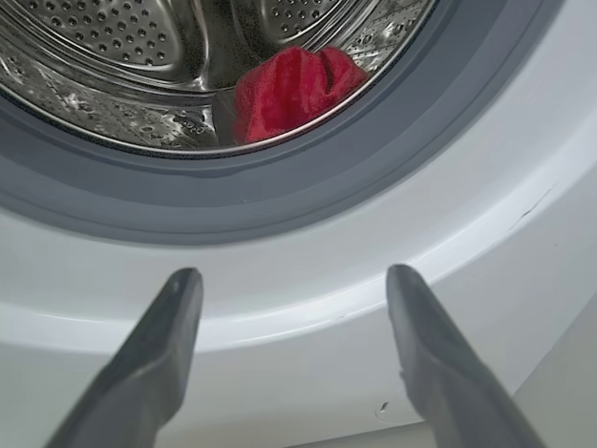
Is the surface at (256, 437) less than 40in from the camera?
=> yes
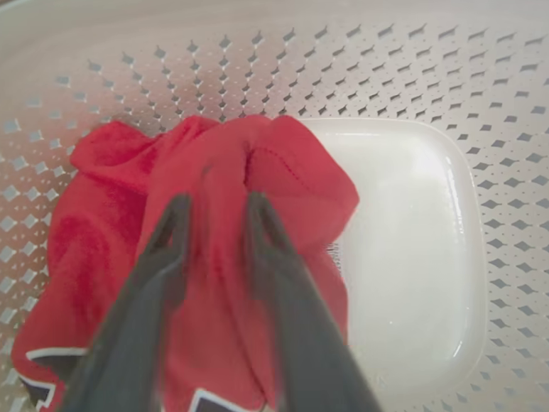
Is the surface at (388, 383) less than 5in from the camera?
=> no
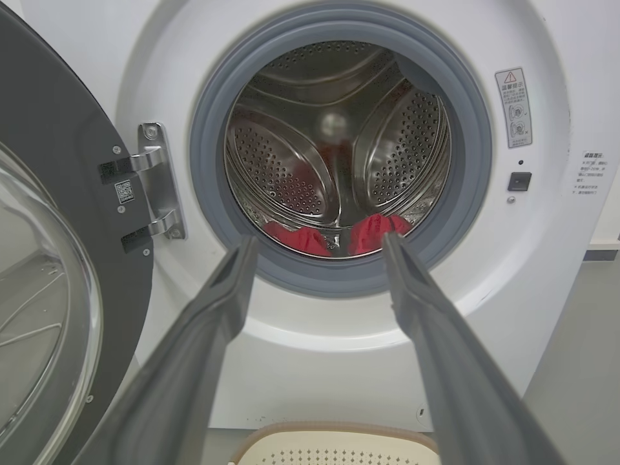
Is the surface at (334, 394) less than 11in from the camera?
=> no
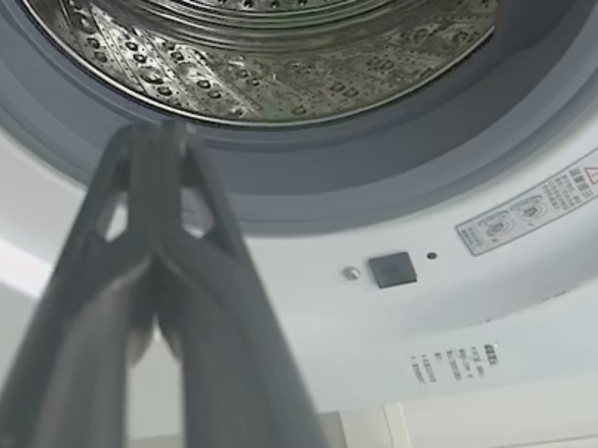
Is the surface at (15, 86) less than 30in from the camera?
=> yes
